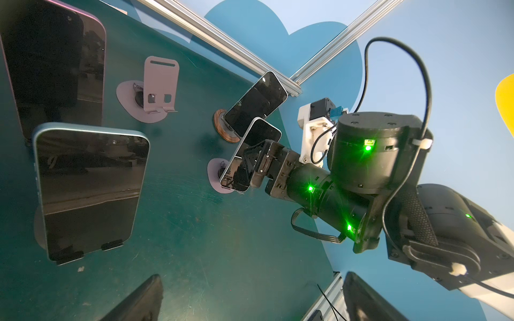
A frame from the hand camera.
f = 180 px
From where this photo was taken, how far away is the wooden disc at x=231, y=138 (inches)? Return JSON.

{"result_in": 18}

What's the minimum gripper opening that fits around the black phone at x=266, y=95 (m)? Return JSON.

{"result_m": 0.07}

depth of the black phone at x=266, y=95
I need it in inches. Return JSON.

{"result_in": 15}

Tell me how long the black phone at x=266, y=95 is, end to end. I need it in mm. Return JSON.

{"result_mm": 141}

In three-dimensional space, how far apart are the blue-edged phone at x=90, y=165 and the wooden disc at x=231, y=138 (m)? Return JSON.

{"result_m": 0.34}

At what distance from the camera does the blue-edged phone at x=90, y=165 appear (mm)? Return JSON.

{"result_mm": 143}

